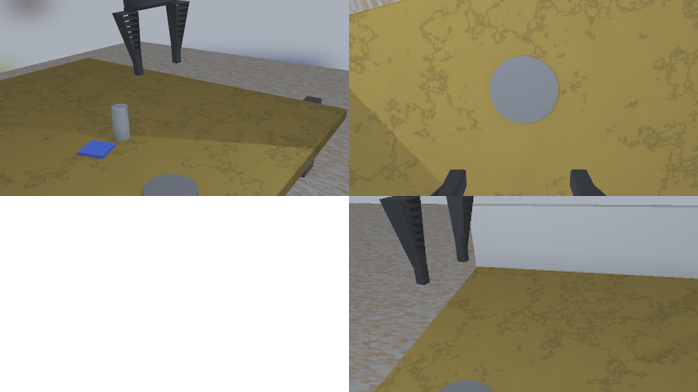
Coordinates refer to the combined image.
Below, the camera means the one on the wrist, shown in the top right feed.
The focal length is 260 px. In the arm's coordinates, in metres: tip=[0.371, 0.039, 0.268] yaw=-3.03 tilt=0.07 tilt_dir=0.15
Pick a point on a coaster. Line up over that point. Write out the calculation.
Coaster: pixel (523, 89)
Going straight down, the gripper lands at: (529, 98)
Gap right in the picture ≈ -0.009 m
Gap up in the picture ≈ 0.013 m
Picture right, in the arm's axes = (cos(yaw), sin(yaw)) = (cos(-3.03), sin(-3.03)) = (-0.994, -0.111)
Picture up, in the arm's axes = (-sin(yaw), cos(yaw)) = (0.111, -0.994)
Move = gap right * picture right + gap up * picture up = -0.009 * (-0.994, -0.111) + 0.013 * (0.111, -0.994) = (0.010, -0.012) m
New position = tip + move = (0.371, 0.039) + (0.010, -0.012) = (0.381, 0.027) m
Length of the move = sqrt(0.010^2 + (-0.012)^2) = 0.016 m
Already lined up (within 0.02 m)? 0.016 < 0.02, so yes
